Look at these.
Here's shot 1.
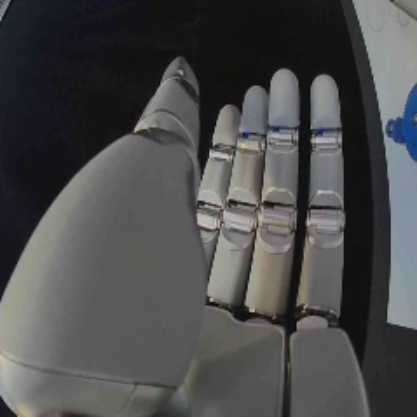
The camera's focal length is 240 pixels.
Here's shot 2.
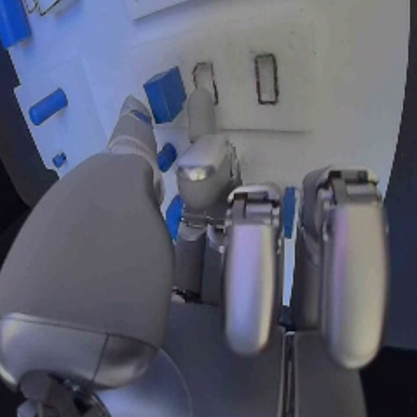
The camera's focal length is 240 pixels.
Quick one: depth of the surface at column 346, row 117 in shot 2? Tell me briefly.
I'd say 0.124 m.
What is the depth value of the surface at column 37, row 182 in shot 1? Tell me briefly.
Roughly 0.637 m from the viewpoint.
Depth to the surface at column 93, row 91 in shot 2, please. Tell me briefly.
I'd say 0.171 m.
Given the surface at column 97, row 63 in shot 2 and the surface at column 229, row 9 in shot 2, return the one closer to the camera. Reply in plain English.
The surface at column 229, row 9 in shot 2, by the look of it.
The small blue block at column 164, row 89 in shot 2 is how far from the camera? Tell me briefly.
About 0.125 m.
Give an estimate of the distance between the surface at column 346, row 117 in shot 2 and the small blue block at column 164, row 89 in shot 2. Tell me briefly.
The distance is about 0.106 m.
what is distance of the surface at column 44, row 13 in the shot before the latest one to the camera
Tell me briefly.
Approximately 0.797 m.
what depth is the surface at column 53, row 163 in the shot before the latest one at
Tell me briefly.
Looks like 0.643 m.
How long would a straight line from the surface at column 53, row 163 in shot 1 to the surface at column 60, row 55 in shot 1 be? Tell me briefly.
About 0.387 m.
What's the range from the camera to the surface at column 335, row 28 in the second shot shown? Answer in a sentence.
The camera is 0.100 m from the surface at column 335, row 28 in the second shot shown.
